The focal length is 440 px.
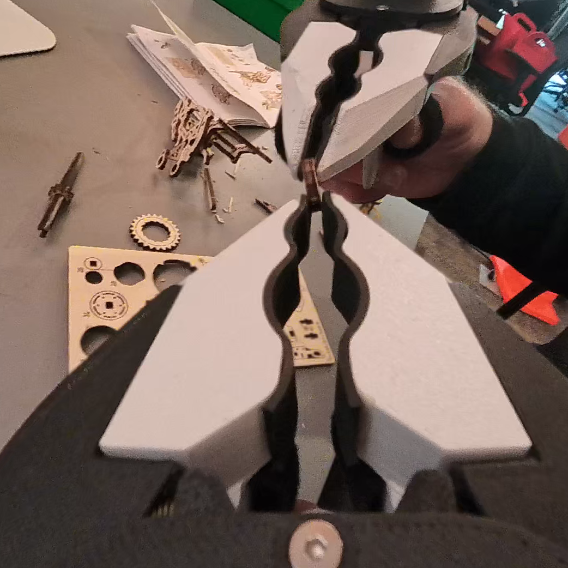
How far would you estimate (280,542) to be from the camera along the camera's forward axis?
53 millimetres

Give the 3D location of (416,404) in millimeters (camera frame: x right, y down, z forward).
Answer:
(21, 19, 70)

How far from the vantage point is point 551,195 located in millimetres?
302

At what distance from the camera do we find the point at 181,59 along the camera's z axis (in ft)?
1.56

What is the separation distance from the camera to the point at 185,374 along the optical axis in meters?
0.08

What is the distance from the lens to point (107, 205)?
0.32 m

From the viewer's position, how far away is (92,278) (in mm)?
277

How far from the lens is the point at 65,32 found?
43.1cm

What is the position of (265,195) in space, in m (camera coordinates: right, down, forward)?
(-0.016, -0.086, 0.407)

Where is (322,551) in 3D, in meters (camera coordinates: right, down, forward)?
(0.005, 0.031, 0.055)

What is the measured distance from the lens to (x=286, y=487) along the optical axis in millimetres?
250

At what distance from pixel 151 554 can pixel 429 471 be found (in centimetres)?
3.6

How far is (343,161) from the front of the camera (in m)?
0.15
